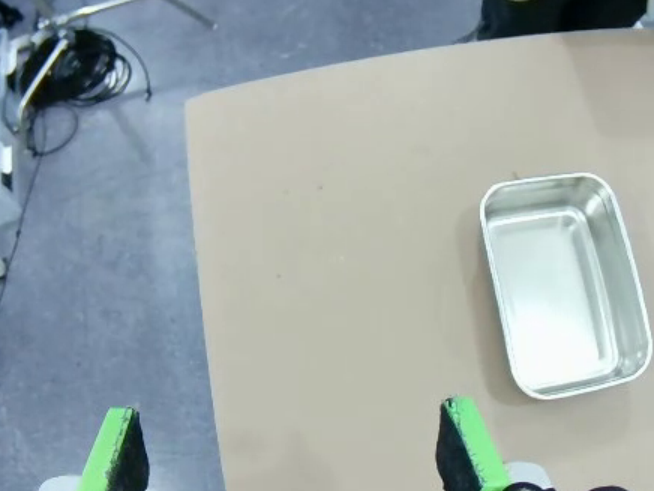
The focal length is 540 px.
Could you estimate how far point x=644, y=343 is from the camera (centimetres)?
41.1 cm

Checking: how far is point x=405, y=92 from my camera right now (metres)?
0.555 m

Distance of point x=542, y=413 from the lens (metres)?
0.439 m

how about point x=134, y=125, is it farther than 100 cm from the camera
yes

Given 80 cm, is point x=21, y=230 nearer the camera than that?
no

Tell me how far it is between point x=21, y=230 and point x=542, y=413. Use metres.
1.664 m

